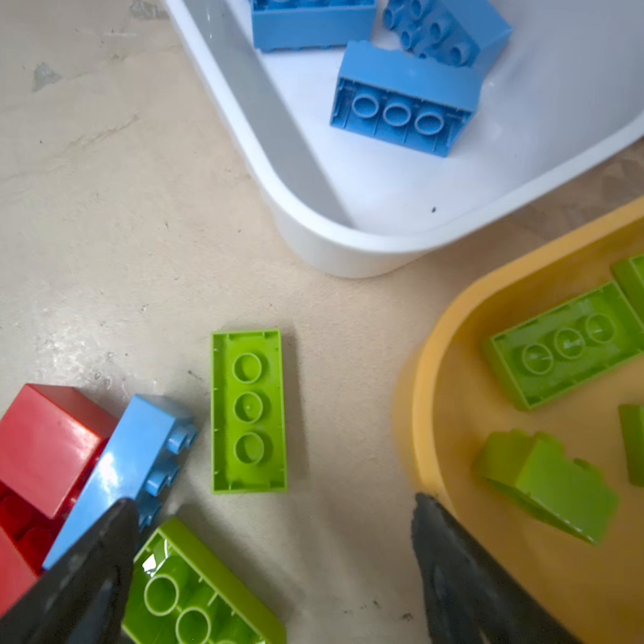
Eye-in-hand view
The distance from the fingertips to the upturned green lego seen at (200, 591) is 3 in.
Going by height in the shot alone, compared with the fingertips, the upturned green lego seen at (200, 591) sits lower.
